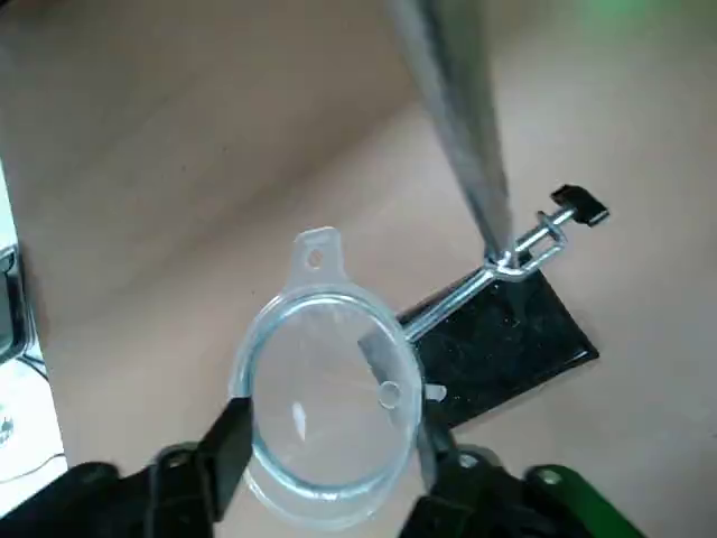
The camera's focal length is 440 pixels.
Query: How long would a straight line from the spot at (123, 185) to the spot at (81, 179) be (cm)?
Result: 10 cm.
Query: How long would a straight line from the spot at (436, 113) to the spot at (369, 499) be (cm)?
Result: 15 cm.
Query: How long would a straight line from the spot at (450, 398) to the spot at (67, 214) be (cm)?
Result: 69 cm.
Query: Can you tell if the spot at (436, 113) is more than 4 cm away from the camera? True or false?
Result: True.
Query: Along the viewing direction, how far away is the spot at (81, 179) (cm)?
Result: 74 cm.
